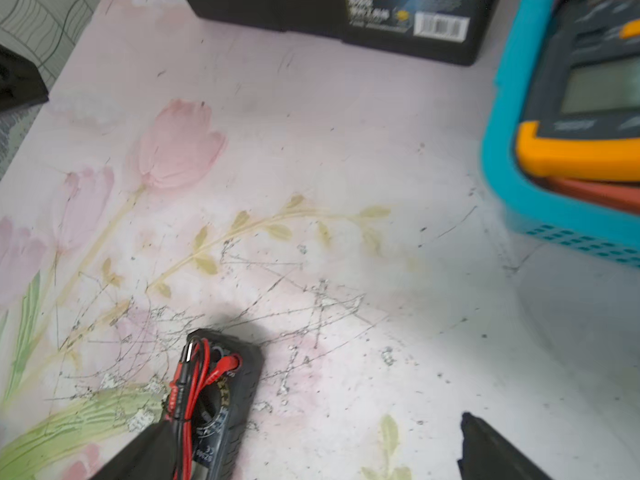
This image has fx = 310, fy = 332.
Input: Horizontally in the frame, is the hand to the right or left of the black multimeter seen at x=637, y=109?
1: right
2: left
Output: 2
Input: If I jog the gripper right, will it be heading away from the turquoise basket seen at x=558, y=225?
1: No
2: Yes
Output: 1
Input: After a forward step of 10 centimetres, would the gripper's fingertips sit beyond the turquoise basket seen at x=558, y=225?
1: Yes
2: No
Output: 1
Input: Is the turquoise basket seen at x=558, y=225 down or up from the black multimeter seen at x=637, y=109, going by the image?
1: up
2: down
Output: 2
